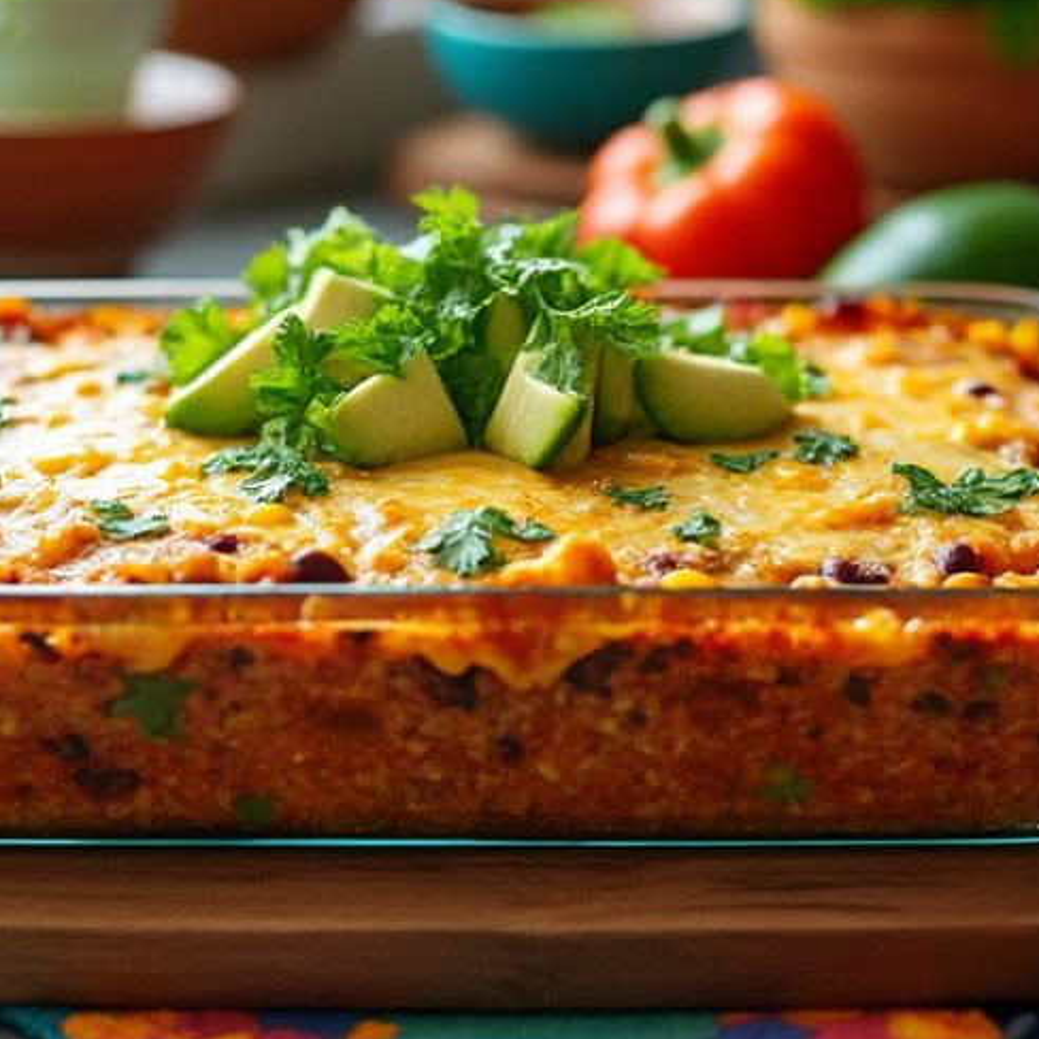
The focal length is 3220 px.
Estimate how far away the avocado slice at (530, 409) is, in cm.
74.7
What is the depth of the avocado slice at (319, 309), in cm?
77.2
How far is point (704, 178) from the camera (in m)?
1.056
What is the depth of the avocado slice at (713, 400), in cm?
77.1
